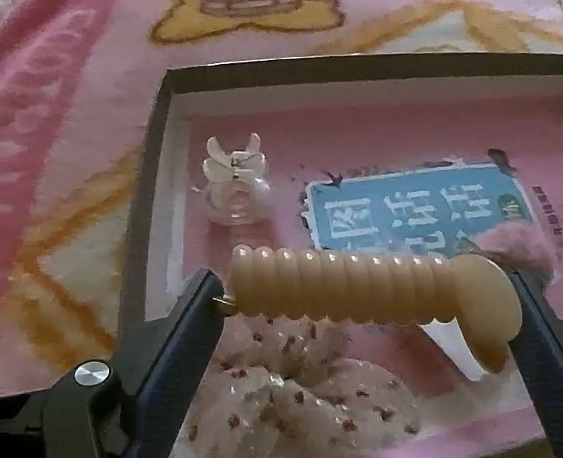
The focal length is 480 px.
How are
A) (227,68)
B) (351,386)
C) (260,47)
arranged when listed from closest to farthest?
1. (351,386)
2. (227,68)
3. (260,47)

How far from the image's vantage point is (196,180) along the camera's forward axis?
0.27 meters

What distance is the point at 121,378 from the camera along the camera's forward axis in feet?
0.28

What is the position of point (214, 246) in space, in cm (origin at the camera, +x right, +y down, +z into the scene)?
(-3.4, 0.9, 24.3)

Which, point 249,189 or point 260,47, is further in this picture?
point 260,47

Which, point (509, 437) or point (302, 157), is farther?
point (302, 157)

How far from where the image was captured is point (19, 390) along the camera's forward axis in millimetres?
201

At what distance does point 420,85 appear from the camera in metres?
0.29

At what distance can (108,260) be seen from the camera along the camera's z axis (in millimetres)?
244

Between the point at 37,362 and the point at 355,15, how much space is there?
0.34m

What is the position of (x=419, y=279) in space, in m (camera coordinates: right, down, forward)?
(0.035, 0.014, 0.121)

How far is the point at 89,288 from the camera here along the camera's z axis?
235mm

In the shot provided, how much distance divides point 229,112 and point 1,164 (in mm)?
163

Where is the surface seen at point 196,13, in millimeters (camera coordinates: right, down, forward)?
(-75, -175, 369)

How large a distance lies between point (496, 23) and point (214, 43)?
0.795ft

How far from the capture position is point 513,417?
182mm

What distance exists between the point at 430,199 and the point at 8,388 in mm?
243

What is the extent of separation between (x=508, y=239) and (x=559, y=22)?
30.2 cm

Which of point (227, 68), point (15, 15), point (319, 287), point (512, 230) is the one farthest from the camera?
point (15, 15)

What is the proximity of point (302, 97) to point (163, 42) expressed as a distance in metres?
0.14

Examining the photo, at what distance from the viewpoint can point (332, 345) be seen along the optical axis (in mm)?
183

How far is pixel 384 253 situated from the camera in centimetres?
23.1

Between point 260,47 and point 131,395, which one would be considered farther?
point 260,47
